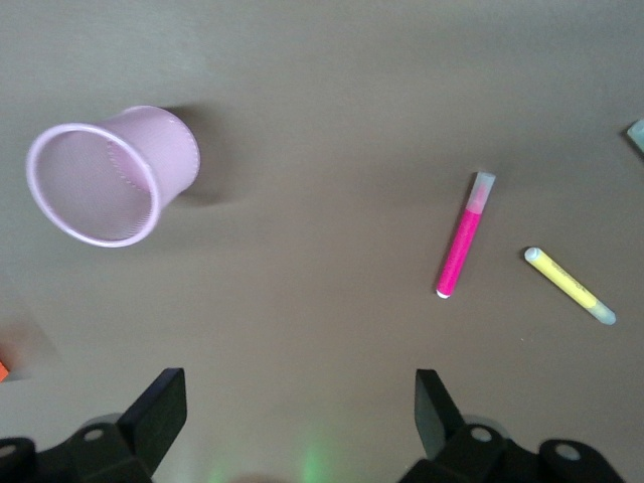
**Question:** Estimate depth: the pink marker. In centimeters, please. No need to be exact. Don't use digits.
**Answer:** Thirty-eight centimetres

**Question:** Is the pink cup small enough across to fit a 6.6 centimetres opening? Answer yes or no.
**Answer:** No

